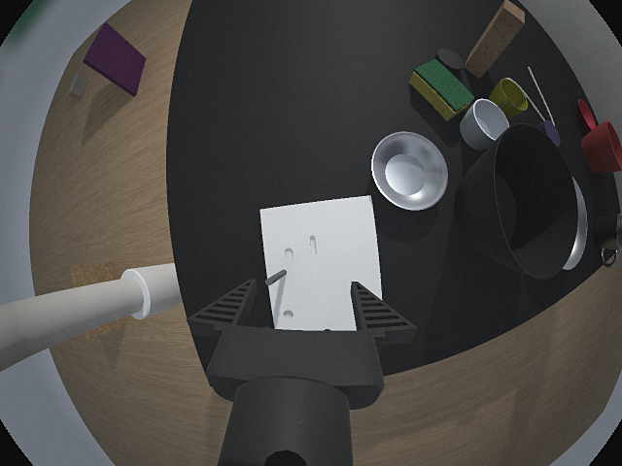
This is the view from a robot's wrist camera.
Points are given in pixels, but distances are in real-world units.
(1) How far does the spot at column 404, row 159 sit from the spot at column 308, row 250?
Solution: 17.5cm.
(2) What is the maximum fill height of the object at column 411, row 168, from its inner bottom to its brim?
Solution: 2.4cm.
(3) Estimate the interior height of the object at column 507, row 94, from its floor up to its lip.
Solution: 5.2cm.
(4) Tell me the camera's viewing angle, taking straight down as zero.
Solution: 6 degrees.
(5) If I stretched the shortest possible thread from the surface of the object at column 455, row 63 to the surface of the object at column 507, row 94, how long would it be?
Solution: 6.4cm.
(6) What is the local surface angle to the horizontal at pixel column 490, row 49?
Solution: 90 degrees.
